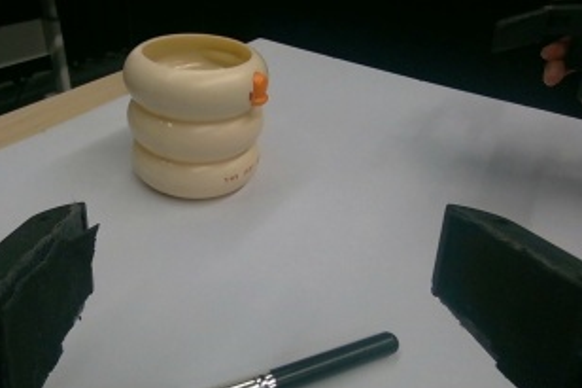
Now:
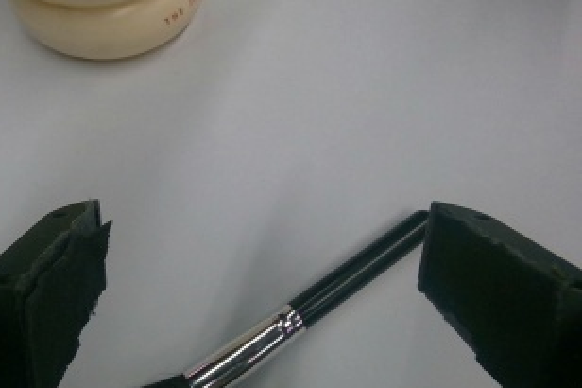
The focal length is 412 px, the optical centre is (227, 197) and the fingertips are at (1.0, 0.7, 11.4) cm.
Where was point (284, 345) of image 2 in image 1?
out of view
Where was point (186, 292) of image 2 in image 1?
[191, 346]
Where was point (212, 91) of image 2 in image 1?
[247, 229]
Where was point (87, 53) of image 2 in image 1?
[170, 191]
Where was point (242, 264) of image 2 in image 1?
[239, 337]
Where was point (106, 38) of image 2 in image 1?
[184, 183]
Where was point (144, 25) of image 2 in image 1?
[210, 180]
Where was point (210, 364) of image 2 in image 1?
out of view
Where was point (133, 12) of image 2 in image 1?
[205, 171]
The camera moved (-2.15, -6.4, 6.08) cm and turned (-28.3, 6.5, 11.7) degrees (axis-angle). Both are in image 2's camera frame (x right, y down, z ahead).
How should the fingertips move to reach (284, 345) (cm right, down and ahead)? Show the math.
In image 1: out of view, so can't triangulate
Depth ≈ 15.3 cm
Right of the camera = (x - centre x) × depth / focal length = (284 - 227) × 15.3 / 412 = 2.1 cm
Down from the camera = (y - centre y) × depth / focal length = (345 - 197) × 15.3 / 412 = 5.5 cm
From the fingertips = (right, down, depth) - fingertips = (2.1, 5.5, 15.3) - (1.0, 0.7, 11.4) = (1.1, 4.8, 3.9) cm
Would closing now pinch that exact spot? no
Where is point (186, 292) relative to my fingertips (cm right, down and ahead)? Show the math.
In image 1: (191, 346)
Lens distortion: small
Corrected for the turn = (191, 346) rotated by (28.3, -6.5, -11.7) degrees = (155, 147)
Shift in y = 147 - 292 = -145 px
Pixels from centre = 147 - 197 = -50 px
Depth = (focal length × move down - pixels from centre × move ahead) / shift = (412 × (-6.4) - (-50) × 6.08) / (-145) = (-2636.8 - (-304)) / (-145) = -2332.8 / (-145) = 16.1 cm
Right of the camera = (x - centre x) × depth / focal length = (186 - 227) × 16.1 / 412 = -1.6 cm
Down from the camera = (y - centre y) × depth / focal length = (292 - 197) × 16.1 / 412 = 3.7 cm
From the fingertips = (right, down, depth) - fingertips = (-1.6, 3.7, 16.1) - (1.0, 0.7, 11.4) = (-2.6, 3.0, 4.7) cm
Would closing now pinch that exact spot? no
